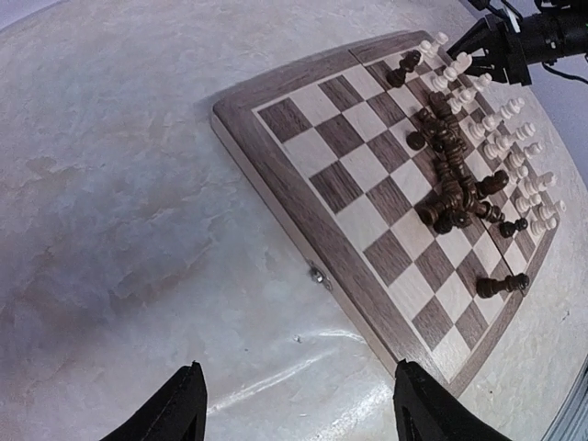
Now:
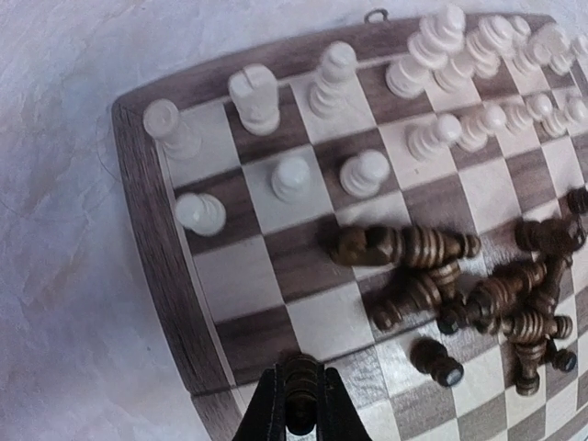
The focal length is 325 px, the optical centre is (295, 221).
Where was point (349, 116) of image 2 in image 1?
[409, 216]
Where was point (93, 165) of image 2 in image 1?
[223, 199]
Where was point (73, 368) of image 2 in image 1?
[159, 363]
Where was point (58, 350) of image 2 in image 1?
[146, 344]
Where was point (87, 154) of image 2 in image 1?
[219, 189]
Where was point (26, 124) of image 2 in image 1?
[153, 140]
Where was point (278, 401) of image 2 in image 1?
on the gripper
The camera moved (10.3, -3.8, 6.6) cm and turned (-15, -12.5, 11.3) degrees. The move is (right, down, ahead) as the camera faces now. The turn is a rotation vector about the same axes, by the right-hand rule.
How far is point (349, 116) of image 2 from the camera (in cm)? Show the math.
Same point in image 1: (409, 216)
Lens distortion: small
Corrected for the turn = (409, 216) rotated by (15, 12.5, -11.3) degrees = (492, 89)
Disparity in x = 492 − 349 = 143 px
Pixels from centre = 492 − 295 = 197 px
Depth = (focal length × move right − pixels from centre × move ahead) ÷ disparity = (325 × 10.3 − 197 × 6.6) ÷ 143 = (3347.5 − 1300.2) ÷ 143 = 2047.3 ÷ 143 = 14.3 cm
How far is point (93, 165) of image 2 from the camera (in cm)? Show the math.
Same point in image 1: (223, 199)
Lens distortion: too large to triangulate
Depth ≈ 15.5 cm
